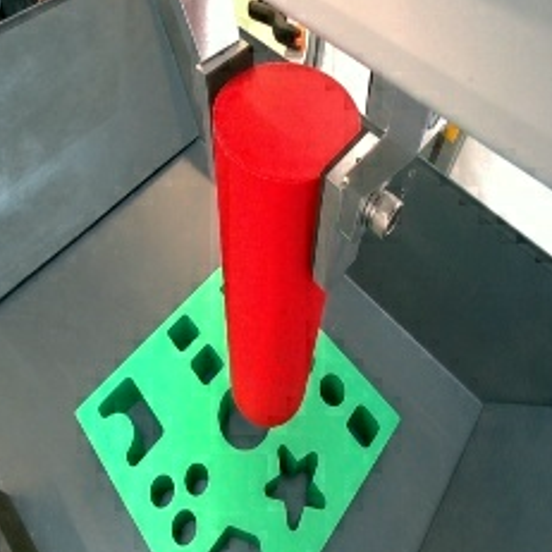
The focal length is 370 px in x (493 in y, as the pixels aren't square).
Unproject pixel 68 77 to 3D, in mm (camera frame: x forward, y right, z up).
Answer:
(496, -284, 203)

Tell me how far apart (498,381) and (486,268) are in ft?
0.353

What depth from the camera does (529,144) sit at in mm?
66

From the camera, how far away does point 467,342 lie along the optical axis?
1.408 feet

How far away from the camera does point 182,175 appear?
568mm

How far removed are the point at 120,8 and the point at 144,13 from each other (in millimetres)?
35

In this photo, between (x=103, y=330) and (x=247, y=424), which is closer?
(x=247, y=424)

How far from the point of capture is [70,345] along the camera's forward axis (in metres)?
0.438

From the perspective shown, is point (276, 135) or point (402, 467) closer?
point (276, 135)

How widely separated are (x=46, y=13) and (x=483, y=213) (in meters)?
0.562

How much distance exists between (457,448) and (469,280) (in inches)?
5.61

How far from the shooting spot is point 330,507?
0.337m

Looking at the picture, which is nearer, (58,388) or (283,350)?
(283,350)

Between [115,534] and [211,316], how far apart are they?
188mm

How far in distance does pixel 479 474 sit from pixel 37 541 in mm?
445

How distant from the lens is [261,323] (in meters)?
0.156

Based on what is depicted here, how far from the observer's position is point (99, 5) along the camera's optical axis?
518 mm

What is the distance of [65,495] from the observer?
1.207 ft

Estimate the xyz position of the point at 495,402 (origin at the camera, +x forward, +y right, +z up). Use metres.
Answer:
(0.433, 0.252, -0.109)

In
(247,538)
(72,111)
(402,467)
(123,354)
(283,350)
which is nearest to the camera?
(283,350)

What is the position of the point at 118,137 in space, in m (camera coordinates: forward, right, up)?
(0.532, -0.229, 0.151)

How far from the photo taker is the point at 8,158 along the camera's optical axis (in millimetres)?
457

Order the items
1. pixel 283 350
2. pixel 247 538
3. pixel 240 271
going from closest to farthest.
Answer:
1. pixel 240 271
2. pixel 283 350
3. pixel 247 538
